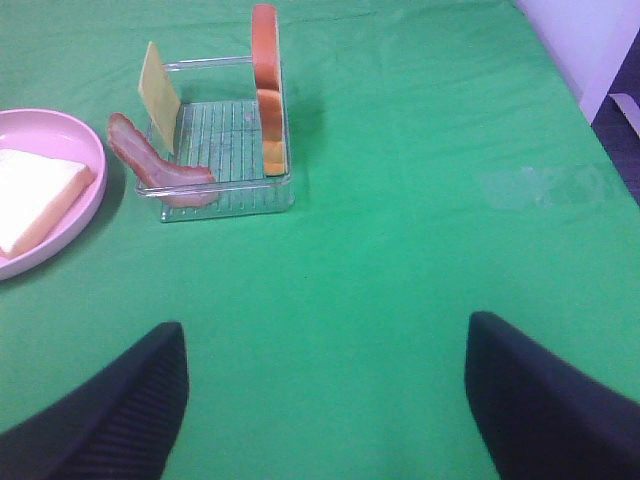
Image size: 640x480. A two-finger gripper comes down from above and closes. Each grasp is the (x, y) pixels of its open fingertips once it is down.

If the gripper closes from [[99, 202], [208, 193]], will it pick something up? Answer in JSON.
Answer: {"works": false, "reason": "misses"}

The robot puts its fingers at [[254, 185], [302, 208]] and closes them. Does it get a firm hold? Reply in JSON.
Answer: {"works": false, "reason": "blocked"}

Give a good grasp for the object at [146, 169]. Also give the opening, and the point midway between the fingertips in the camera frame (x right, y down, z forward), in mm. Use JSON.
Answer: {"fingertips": [[202, 227], [208, 161]], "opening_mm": 84, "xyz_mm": [-107, -27, 467]}

